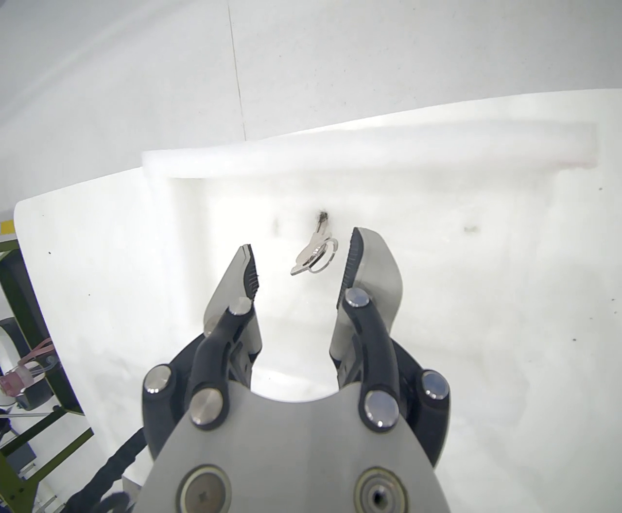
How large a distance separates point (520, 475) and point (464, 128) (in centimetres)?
29.2

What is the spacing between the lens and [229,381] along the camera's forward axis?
64mm

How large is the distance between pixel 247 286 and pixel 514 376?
0.207 meters

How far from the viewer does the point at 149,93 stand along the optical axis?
864 mm

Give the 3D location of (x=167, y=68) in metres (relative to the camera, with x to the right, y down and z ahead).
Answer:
(-0.516, -0.696, 0.822)

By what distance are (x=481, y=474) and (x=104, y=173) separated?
1.475 metres

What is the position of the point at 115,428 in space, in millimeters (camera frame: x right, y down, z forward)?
(-344, 325, 392)

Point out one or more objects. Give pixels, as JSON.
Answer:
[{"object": "small silver key", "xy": [311, 253]}]

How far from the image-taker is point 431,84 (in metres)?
0.591

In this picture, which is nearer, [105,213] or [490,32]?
[105,213]

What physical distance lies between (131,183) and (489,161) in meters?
0.302

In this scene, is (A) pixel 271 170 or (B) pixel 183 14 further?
(B) pixel 183 14

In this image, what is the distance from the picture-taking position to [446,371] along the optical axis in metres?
0.176

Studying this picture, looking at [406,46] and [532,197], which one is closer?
[532,197]

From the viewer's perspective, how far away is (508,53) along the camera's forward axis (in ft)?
1.712

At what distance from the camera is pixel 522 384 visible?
159mm

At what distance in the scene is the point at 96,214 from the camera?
0.854 feet

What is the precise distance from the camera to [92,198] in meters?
0.257
